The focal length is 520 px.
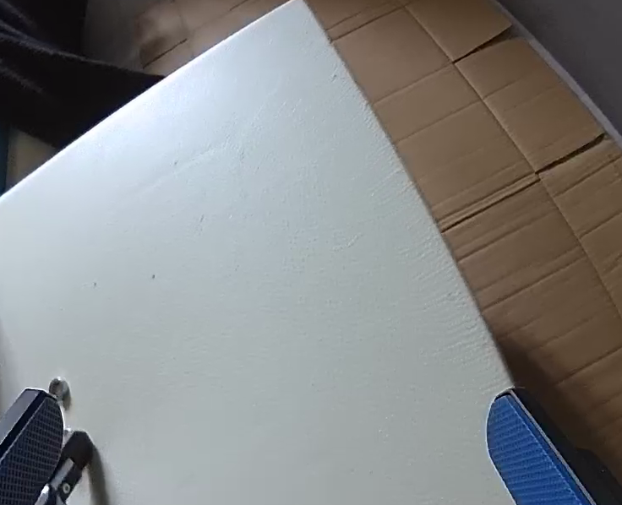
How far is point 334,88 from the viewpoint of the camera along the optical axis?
0.264 meters

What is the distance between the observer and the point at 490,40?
77.2cm

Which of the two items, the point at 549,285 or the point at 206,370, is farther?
the point at 549,285

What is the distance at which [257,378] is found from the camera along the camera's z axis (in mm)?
221

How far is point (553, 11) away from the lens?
629 millimetres

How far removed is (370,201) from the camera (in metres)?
0.230

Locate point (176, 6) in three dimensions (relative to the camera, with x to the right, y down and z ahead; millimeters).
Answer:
(-326, -613, 1160)

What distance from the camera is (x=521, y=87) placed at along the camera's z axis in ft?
2.361

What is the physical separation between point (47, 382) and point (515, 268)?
0.550 metres

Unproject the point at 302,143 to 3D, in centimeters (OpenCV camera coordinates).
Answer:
(-0.4, -5.5, 25.9)

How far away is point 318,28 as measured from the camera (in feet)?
0.941

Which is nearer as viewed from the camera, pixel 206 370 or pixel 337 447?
pixel 337 447

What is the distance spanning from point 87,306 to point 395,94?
25.69 inches

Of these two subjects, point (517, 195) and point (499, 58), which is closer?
point (517, 195)

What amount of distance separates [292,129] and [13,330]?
0.218 meters

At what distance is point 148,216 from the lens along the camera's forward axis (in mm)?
284

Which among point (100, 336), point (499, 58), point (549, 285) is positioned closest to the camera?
point (100, 336)

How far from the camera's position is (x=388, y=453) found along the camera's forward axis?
0.187 metres

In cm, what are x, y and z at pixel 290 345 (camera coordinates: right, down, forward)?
(-0.9, 4.0, 22.1)

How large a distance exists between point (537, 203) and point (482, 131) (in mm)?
142

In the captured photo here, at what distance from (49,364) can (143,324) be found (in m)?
0.074

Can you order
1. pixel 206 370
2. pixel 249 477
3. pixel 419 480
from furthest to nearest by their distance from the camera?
pixel 206 370, pixel 249 477, pixel 419 480

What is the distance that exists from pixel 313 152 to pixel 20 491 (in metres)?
0.206
